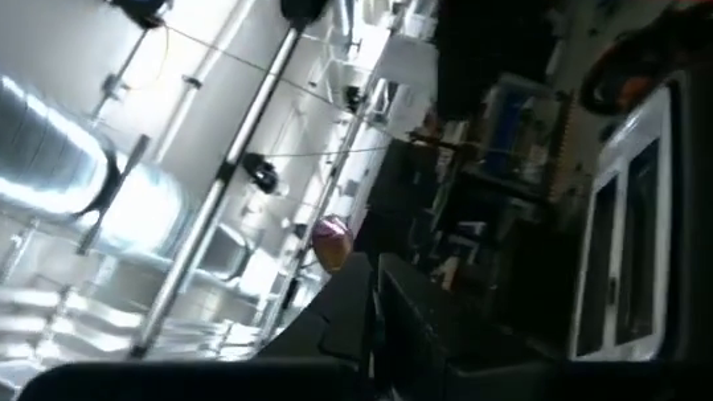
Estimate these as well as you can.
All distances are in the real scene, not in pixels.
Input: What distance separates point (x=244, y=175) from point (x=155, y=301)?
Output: Best guess: 128.1 cm.
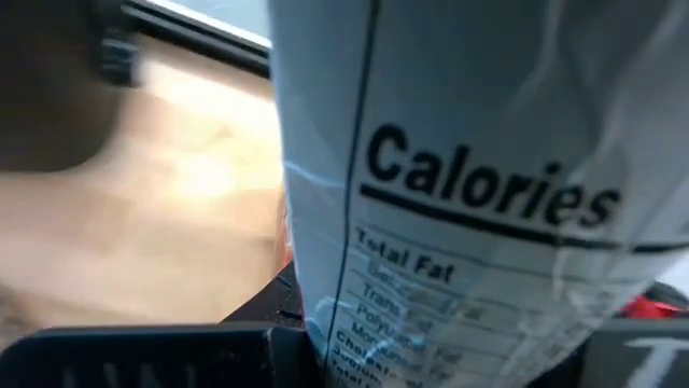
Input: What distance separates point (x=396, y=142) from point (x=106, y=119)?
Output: Best guess: 25.9 cm.
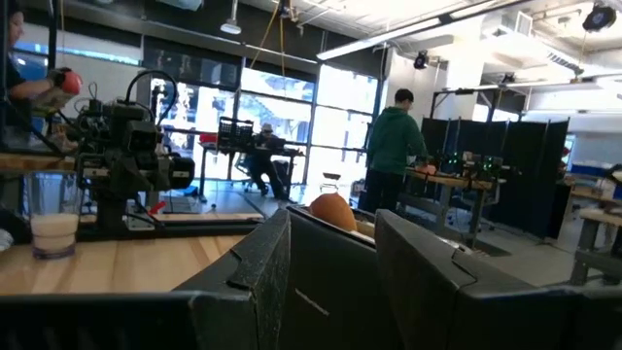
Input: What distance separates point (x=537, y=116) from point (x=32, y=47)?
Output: Best guess: 646.2 cm.
